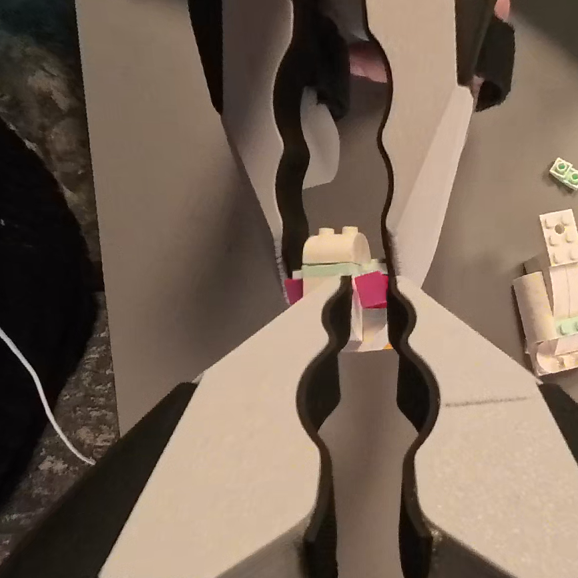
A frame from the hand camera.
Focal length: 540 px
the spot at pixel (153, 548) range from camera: 2.7 inches
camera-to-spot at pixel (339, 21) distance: 7.6 inches
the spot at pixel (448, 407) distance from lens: 3.4 inches
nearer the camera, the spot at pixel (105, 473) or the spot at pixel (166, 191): The spot at pixel (105, 473)
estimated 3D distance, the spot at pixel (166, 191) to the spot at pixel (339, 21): 4.5 inches
